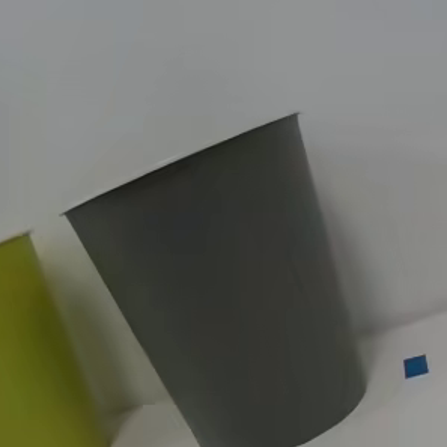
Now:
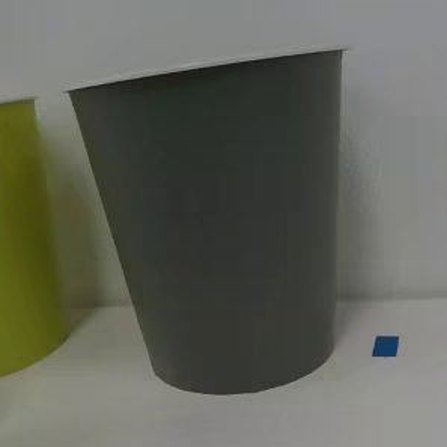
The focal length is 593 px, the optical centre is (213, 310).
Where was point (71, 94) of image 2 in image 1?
[67, 214]
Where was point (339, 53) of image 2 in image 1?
[294, 116]
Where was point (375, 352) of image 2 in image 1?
[406, 375]
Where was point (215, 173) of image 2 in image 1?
[214, 249]
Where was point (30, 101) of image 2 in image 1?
[26, 235]
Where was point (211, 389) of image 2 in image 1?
out of view
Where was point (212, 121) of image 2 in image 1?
[199, 204]
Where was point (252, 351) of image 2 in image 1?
[291, 403]
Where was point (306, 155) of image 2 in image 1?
[289, 212]
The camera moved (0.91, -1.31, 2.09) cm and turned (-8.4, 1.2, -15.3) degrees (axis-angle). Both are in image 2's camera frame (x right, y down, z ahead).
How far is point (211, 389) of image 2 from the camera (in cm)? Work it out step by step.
Match in image 1: out of view, so can't triangulate
Depth ≈ 44.5 cm
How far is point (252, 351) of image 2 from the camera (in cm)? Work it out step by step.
Match in image 1: (291, 403)
Lens distortion: small
Corrected for the turn = (291, 403) rotated by (8.4, -1.2, 15.3) degrees = (262, 332)
Shift in y = 332 - 351 = -19 px
Pixels from centre = 332 - 310 = 22 px
Depth = (focal length · move down - pixels from centre · move ahead) / shift = (593 · (-1.31) - 22 · 2.09) / (-19) = (-776.83 - 45.98) / (-19) = -822.81 / (-19) = 43.3 cm
